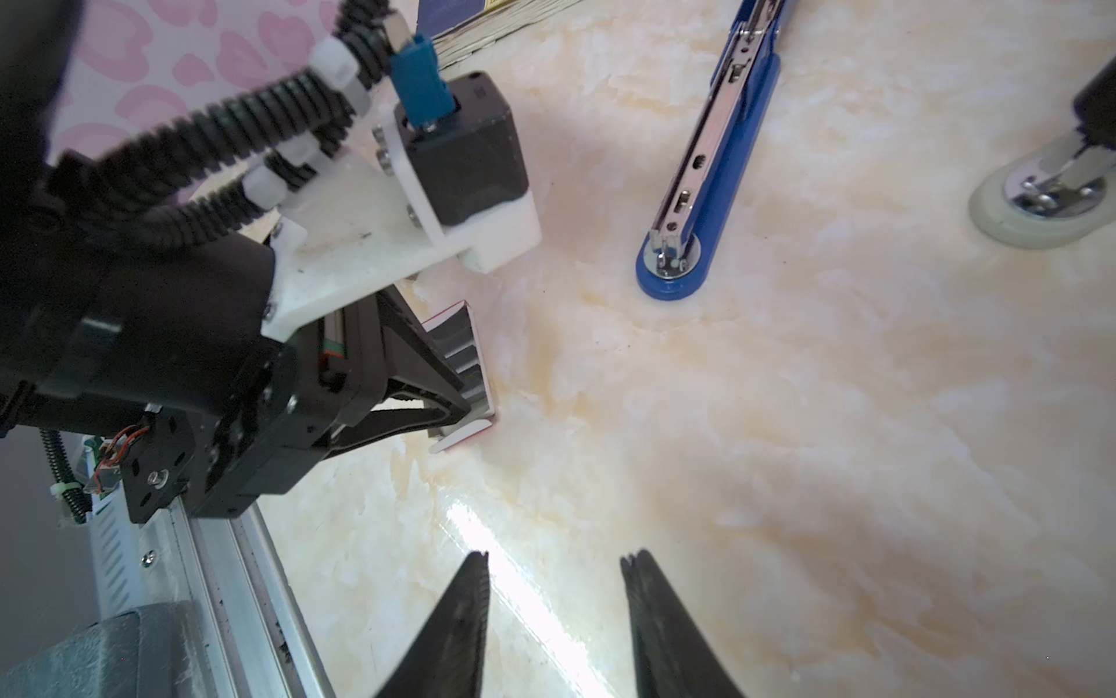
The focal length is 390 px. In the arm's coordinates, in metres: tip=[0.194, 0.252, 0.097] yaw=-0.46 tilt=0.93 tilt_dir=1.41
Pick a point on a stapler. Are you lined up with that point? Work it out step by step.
Stapler: at (707, 163)
Going straight down, the gripper lands at: (626, 553)
Error right in the image ≈ 0.060 m
Error up in the image ≈ 0.166 m
Image right, in the arm's axes = (cos(yaw), sin(yaw)) = (cos(-0.46), sin(-0.46)) = (0.896, -0.444)
Image up, in the arm's axes = (-sin(yaw), cos(yaw)) = (0.444, 0.896)
Move = error right * image right + error up * image up = 0.060 * (0.896, -0.444) + 0.166 * (0.444, 0.896) = (0.127, 0.122) m
Target = tip + move = (0.194, 0.252) + (0.127, 0.122) = (0.321, 0.374) m
Distance to move = sqrt(0.127^2 + 0.122^2) = 0.176 m
Lined up (within 0.02 m)? 0.176 >= 0.02, so no
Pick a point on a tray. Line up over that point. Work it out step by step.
Tray: at (468, 356)
Going straight down, the gripper lands at: (626, 553)
Error right in the image ≈ -0.083 m
Error up in the image ≈ 0.095 m
Image right, in the arm's axes = (cos(yaw), sin(yaw)) = (cos(-0.46), sin(-0.46)) = (0.896, -0.444)
Image up, in the arm's axes = (-sin(yaw), cos(yaw)) = (0.444, 0.896)
Move = error right * image right + error up * image up = -0.083 * (0.896, -0.444) + 0.095 * (0.444, 0.896) = (-0.032, 0.122) m
Target = tip + move = (0.194, 0.252) + (-0.032, 0.122) = (0.162, 0.374) m
Distance to move = sqrt((-0.032)^2 + 0.122^2) = 0.126 m
Lined up before moving (within 0.02 m)? 0.126 >= 0.02, so no
